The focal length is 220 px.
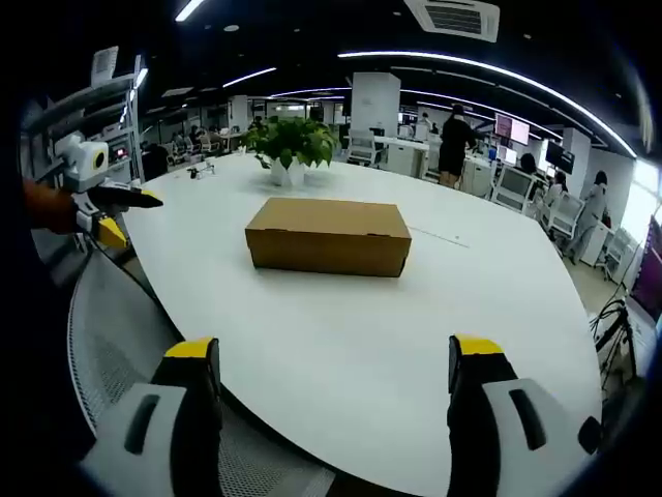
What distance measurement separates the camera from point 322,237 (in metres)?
0.37

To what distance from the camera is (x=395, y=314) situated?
0.33 metres

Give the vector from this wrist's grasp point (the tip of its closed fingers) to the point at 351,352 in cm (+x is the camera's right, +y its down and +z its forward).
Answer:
(1.5, 9.2, 14.4)

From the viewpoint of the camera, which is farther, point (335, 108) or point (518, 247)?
point (335, 108)

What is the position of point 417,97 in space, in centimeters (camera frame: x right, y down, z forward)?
(250.4, -430.3, 495.7)

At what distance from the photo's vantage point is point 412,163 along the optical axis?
293.6 cm

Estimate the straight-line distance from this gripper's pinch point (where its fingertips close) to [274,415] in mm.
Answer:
173

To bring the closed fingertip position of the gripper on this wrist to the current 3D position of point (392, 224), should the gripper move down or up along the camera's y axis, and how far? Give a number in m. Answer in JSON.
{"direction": "up", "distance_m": 0.095}

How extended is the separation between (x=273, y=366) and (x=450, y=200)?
0.90 meters

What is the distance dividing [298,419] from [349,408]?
61 mm

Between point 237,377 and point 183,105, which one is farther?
point 183,105

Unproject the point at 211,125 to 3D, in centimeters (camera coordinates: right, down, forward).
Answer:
(-380.6, -377.6, 539.0)

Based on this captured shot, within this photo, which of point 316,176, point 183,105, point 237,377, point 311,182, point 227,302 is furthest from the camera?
point 183,105

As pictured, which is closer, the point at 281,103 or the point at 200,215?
the point at 200,215

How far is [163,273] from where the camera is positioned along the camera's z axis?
14.89 inches

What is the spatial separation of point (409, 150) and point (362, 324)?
3.17 metres

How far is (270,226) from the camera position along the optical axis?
0.38 metres

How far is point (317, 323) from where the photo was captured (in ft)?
1.03

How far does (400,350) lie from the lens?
273mm

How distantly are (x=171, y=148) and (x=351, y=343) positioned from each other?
715.1 cm

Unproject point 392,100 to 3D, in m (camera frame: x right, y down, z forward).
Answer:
(1.628, -3.856, 4.754)

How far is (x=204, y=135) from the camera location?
15.577ft

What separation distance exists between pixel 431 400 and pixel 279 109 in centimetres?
707.1

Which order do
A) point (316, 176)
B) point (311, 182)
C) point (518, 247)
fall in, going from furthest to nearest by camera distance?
point (316, 176), point (311, 182), point (518, 247)

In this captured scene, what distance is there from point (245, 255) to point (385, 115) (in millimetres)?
5737

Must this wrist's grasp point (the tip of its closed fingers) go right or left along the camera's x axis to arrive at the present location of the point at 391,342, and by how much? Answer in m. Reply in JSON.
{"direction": "right", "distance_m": 0.075}

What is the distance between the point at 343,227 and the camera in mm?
384
